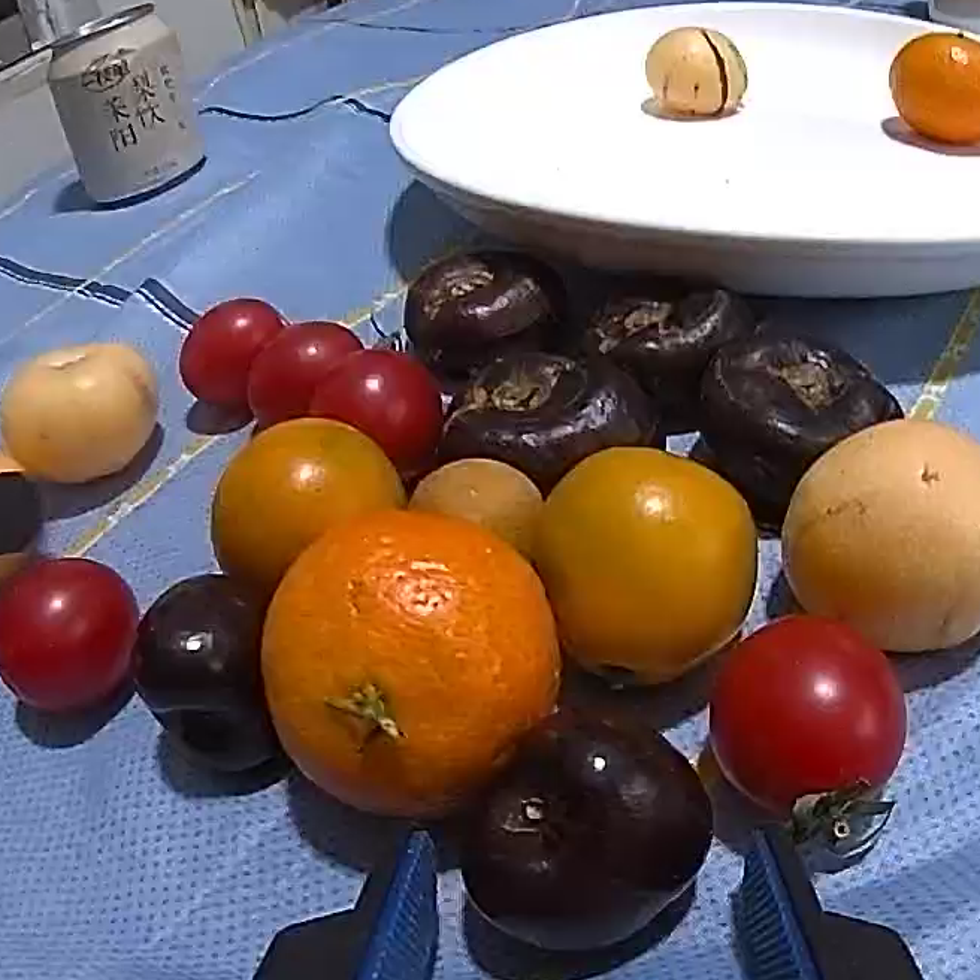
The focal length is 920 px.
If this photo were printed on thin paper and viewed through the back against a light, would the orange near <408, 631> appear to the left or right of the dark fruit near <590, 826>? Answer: Right
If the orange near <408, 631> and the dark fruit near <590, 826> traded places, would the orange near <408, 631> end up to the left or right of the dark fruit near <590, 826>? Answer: Right
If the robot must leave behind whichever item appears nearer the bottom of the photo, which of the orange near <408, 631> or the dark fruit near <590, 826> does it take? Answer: The orange
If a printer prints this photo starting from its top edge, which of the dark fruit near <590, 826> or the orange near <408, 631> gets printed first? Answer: The orange
